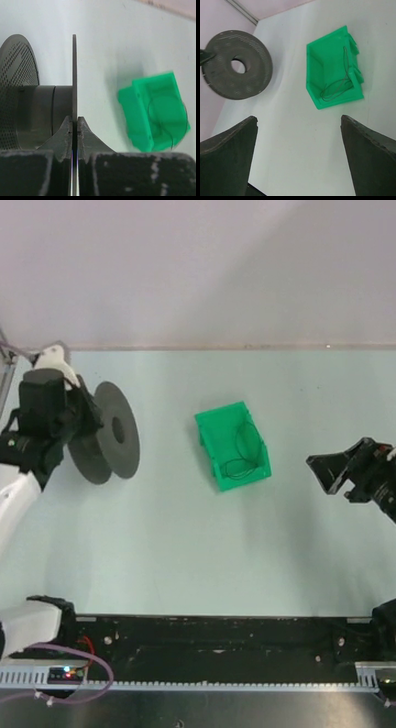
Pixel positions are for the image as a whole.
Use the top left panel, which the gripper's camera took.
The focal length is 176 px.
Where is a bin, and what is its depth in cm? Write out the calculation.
Position in the image: (140, 110)
Endpoints: (125, 121), (184, 105)
Size in pixels = sqrt((184 - 125)**2 + (121 - 105)**2) = 61 px
Real size ~ 13.6 cm
Depth = focal length * real size / size in pixels = 176 * 13.6 / 61 = 39.2 cm
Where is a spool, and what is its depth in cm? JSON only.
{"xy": [11, 94], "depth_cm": 17.9}
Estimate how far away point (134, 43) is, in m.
0.484
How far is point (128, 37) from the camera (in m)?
0.482
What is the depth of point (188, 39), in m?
0.563
